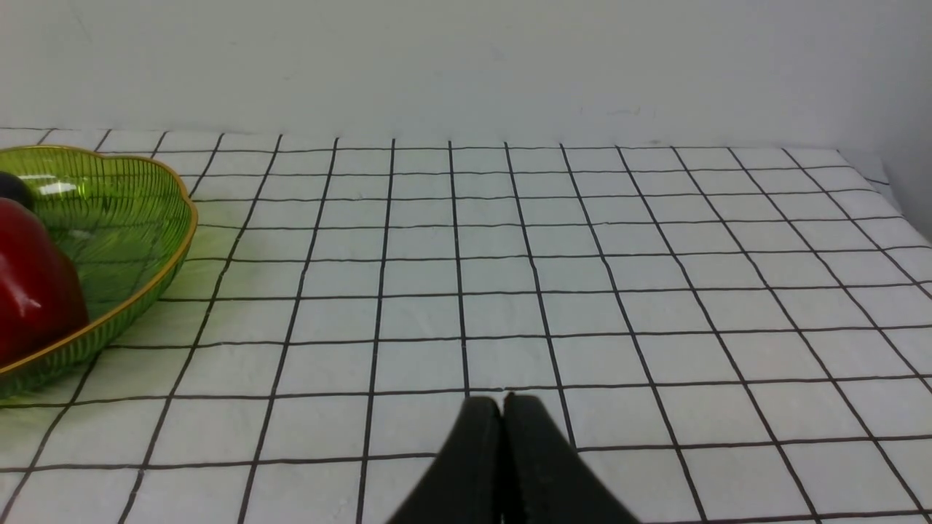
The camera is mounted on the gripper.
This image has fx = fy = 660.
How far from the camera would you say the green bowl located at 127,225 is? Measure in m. about 0.429 m
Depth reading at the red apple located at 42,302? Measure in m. about 0.300 m
